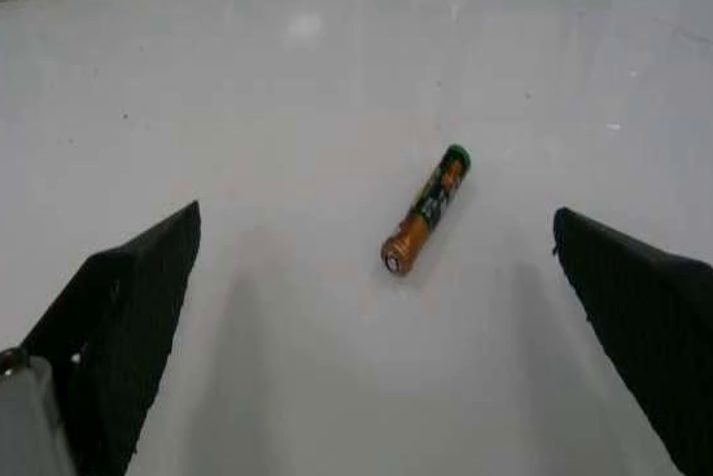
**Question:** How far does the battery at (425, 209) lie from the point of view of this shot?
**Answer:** 12.8 centimetres

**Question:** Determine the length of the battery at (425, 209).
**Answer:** 4.2 centimetres

